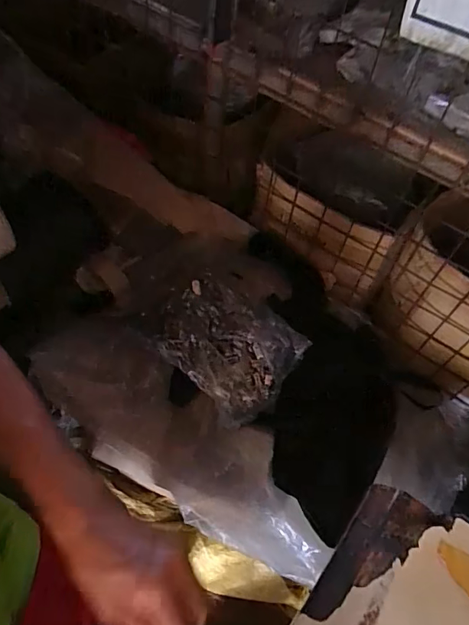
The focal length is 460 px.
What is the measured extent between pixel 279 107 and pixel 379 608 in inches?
33.23

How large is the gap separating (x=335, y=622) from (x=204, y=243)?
2.486 ft

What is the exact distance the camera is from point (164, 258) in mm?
893

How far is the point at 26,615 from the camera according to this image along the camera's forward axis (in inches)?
14.79

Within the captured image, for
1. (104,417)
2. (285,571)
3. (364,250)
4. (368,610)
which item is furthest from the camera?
(364,250)

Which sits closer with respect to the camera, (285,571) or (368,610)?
(368,610)

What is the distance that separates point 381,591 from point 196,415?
464 millimetres

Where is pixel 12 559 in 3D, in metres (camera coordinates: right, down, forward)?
(-0.196, 0.221, 0.366)

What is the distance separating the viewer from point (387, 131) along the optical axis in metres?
0.69

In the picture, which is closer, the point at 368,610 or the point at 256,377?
the point at 368,610

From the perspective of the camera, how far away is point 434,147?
2.165 ft

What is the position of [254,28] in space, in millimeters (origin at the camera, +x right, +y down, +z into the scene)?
(29, -425, 783)

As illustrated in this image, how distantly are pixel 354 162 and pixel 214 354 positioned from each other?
527 mm

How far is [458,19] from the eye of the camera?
21.54 inches

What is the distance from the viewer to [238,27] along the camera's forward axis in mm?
799

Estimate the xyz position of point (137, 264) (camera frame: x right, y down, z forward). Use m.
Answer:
(-0.186, -0.075, 0.880)

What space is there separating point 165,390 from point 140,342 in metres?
0.09

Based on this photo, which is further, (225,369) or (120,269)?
(120,269)

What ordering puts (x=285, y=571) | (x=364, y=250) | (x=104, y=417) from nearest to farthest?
(x=285, y=571), (x=104, y=417), (x=364, y=250)

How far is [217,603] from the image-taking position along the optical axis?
0.86 meters

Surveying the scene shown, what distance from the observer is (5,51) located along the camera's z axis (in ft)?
3.60

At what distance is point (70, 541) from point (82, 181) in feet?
2.55

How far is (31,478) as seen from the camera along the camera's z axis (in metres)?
0.33
